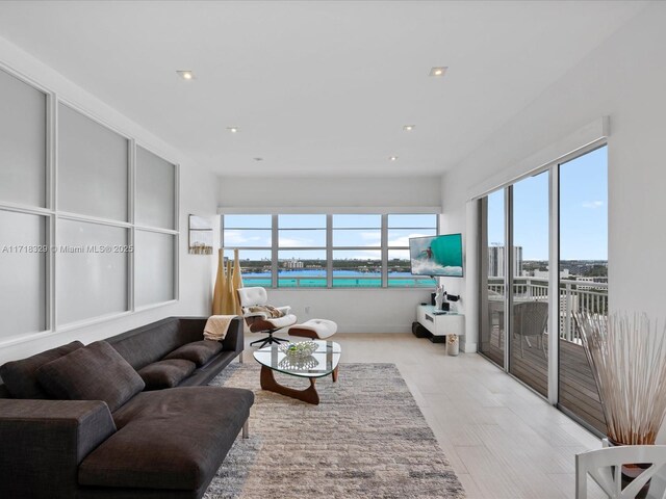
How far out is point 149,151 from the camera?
4.37 metres

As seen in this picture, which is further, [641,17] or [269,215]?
[269,215]

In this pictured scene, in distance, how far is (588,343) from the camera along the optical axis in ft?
7.15

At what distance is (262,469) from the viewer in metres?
2.39

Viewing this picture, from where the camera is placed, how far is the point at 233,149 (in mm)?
5055

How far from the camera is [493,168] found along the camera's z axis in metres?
4.43

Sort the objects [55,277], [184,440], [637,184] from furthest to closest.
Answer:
[55,277] → [637,184] → [184,440]

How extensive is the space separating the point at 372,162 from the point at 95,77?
365 centimetres

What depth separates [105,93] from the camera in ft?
10.8

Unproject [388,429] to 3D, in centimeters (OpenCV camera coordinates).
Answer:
(42, 135, 293)

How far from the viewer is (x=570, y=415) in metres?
3.15

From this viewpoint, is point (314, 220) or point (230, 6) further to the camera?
point (314, 220)

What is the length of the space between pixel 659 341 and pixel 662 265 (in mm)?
421

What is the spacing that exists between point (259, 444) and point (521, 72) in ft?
10.9

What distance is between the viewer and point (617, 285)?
2480 millimetres

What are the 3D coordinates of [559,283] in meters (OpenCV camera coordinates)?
(1.90, 0.28, 3.29)

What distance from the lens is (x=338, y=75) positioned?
2.98 meters

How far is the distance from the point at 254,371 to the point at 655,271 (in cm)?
375

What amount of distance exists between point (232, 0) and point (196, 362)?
2.85 meters

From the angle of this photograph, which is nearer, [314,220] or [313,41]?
[313,41]

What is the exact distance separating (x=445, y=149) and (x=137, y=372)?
4.25 meters

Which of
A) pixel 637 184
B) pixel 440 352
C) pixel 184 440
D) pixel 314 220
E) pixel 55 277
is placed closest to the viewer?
pixel 184 440

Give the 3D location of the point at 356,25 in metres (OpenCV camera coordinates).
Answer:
(0.14, -1.34, 2.34)
